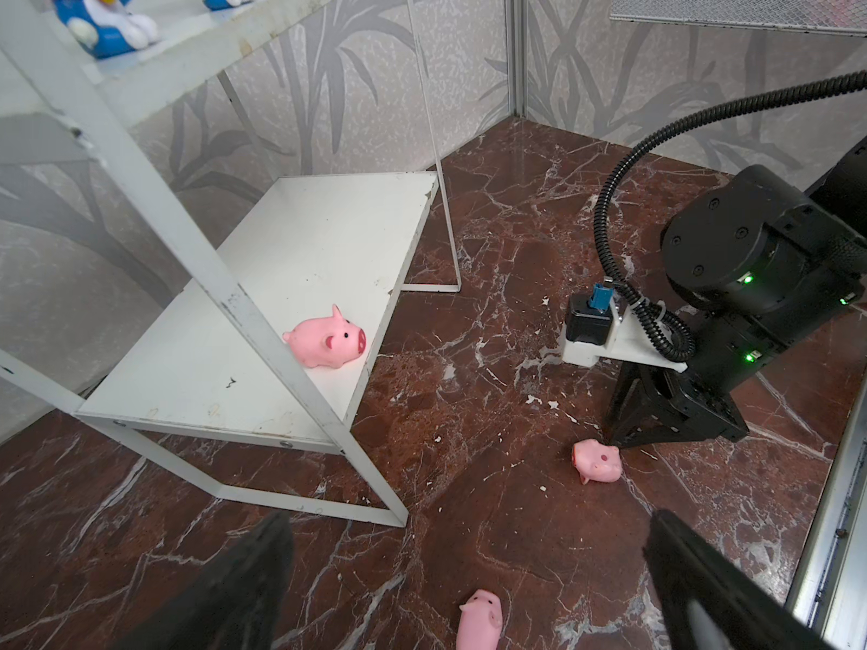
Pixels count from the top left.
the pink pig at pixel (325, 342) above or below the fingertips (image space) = above
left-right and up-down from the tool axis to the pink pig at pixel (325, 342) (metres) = left 0.09; down 0.03
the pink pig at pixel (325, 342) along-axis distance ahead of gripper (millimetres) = 142
